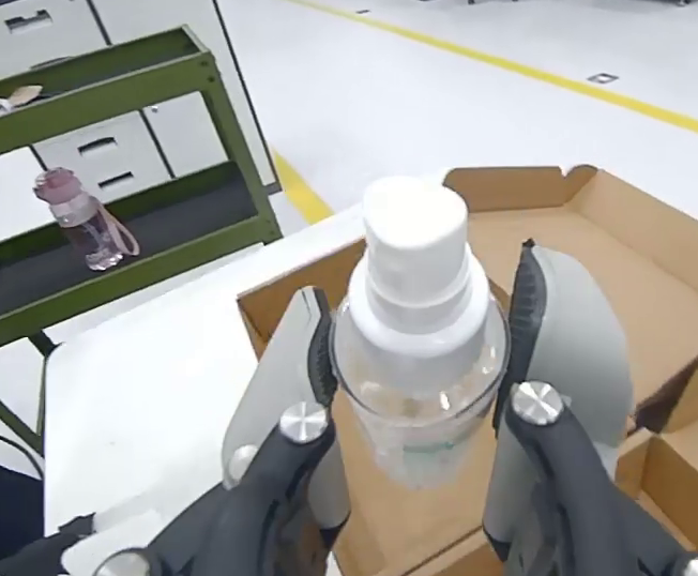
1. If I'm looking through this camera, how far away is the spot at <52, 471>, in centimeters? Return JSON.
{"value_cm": 52.0}
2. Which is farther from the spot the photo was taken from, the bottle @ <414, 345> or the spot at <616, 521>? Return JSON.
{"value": "bottle @ <414, 345>"}
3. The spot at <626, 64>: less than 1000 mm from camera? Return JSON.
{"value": false}
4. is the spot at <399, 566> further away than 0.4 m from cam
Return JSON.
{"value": false}
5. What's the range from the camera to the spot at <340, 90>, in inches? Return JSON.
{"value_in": 104.0}
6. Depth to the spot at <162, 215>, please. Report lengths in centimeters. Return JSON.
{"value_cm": 125.3}
